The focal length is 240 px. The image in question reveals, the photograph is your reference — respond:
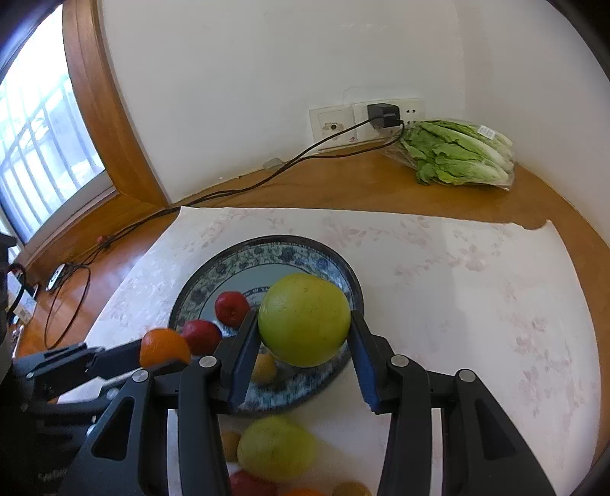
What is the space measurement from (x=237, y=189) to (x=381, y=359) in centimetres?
39.5

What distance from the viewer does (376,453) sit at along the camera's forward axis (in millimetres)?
108

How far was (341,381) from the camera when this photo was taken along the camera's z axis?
15.1 cm

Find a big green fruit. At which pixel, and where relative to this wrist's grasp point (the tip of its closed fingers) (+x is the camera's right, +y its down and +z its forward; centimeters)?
(305, 319), offset (-0.1, -1.1, -3.4)

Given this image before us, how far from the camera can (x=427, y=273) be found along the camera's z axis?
198 mm

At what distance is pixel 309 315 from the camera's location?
0.315 ft

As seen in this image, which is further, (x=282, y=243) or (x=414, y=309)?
(x=282, y=243)

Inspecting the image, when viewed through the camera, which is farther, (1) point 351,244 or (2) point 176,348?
(1) point 351,244

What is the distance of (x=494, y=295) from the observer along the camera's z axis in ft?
0.526

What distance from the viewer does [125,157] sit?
33.0 cm

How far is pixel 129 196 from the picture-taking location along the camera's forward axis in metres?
0.382

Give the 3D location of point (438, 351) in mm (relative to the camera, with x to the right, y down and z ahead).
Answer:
(101, 71, 147)

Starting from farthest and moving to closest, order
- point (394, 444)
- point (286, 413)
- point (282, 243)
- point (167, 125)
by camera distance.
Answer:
1. point (167, 125)
2. point (282, 243)
3. point (286, 413)
4. point (394, 444)

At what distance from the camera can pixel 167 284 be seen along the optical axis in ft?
0.844

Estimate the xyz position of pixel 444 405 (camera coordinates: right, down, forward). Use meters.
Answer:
(0.049, 0.052, 0.060)

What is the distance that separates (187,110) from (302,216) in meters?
0.301

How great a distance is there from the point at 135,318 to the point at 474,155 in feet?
1.684

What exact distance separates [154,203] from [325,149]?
0.369 metres
